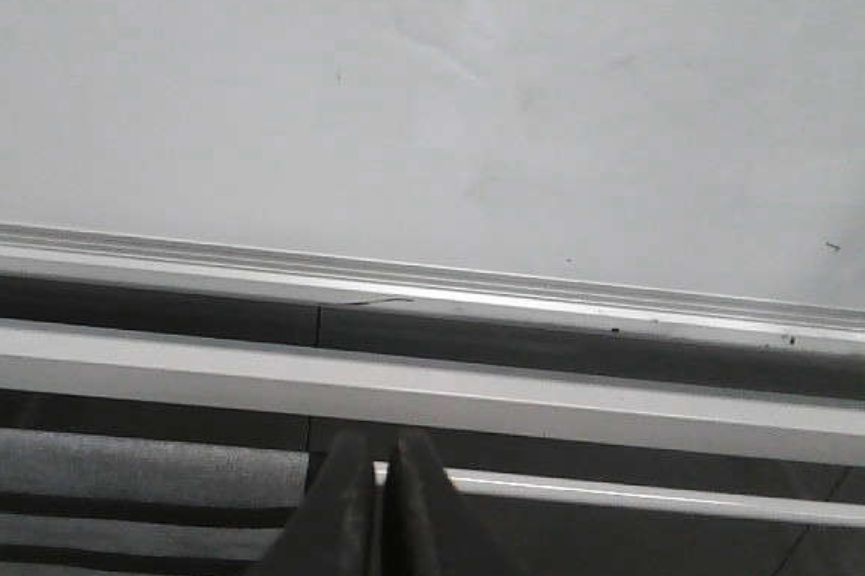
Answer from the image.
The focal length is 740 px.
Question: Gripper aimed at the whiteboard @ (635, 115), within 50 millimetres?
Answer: No

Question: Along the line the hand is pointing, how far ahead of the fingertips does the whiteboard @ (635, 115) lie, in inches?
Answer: 5.0 inches

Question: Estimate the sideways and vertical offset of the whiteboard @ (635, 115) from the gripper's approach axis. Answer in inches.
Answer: Right: 3.0 inches / up: 1.5 inches

